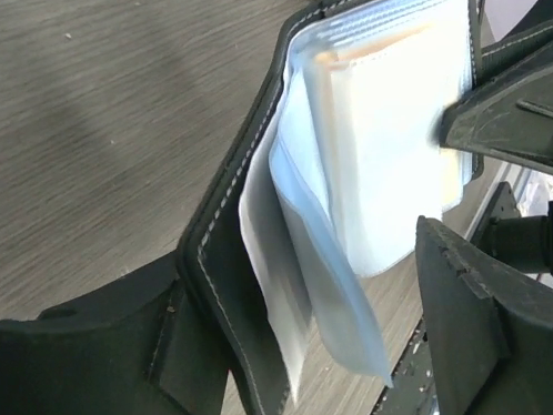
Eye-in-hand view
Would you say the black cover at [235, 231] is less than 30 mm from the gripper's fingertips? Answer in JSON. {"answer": false}
